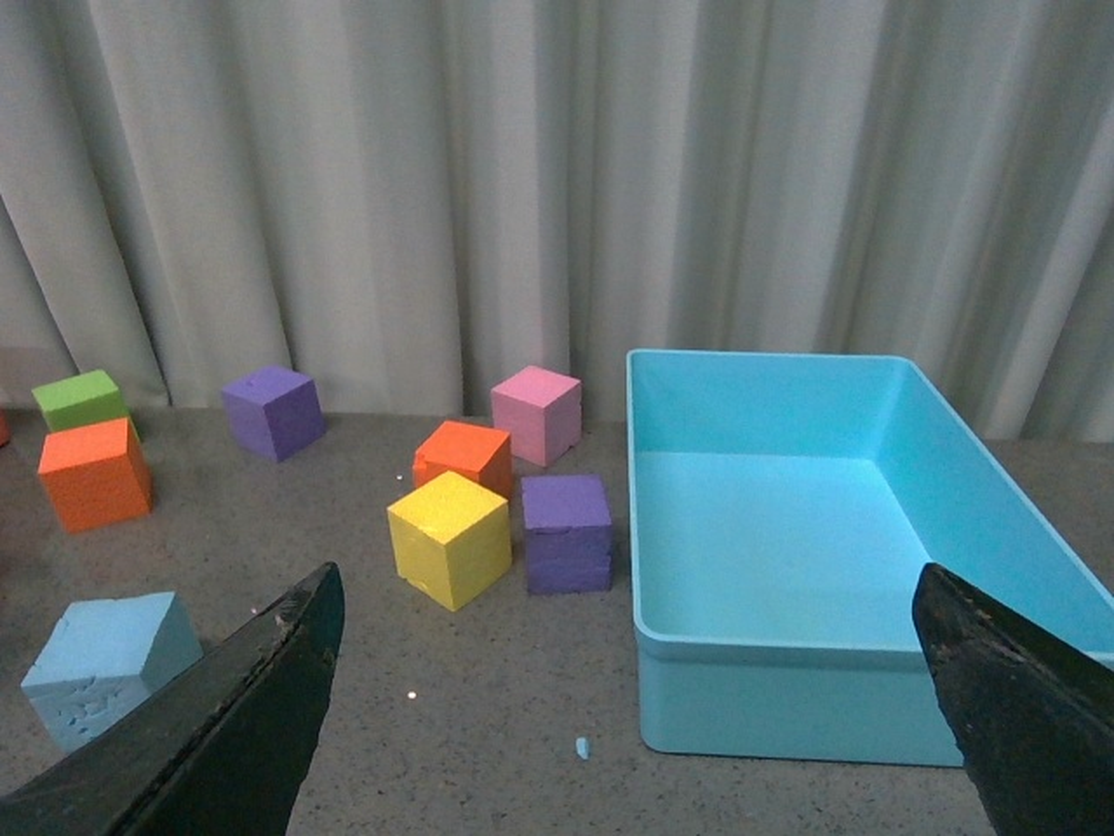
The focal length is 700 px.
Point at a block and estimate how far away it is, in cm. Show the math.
Pixel: (449, 526)
Edges: (420, 487), (486, 587)
Apparent size = √((486 - 420)² + (587 - 487)²) = 120 px
Physical size ≈ 8.4 cm
Distance from the camera = focal length · physical size / apparent size = 700 · 8.4 / 120 = 49.0 cm
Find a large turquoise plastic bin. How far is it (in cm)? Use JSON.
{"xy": [803, 479], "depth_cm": 60.1}
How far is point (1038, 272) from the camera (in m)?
0.632
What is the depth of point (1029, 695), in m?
0.078
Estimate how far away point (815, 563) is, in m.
0.508
